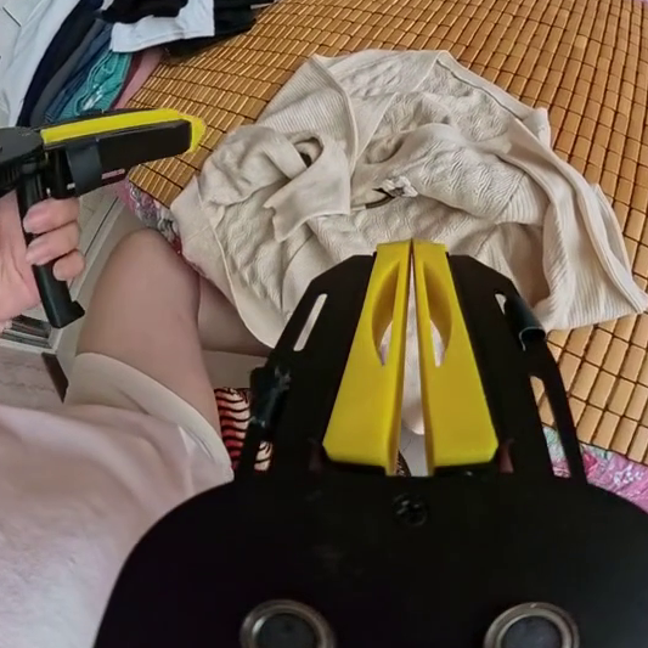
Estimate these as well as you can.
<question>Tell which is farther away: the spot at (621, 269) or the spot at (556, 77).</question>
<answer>The spot at (556, 77) is farther.</answer>
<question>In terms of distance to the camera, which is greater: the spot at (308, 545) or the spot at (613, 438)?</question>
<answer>The more distant is the spot at (613, 438).</answer>
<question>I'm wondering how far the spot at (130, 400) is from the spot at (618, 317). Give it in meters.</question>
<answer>Around 0.557 m, point to point.</answer>
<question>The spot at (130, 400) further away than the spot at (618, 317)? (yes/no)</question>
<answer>yes</answer>
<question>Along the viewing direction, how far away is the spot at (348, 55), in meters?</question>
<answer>0.449 m from the camera.</answer>
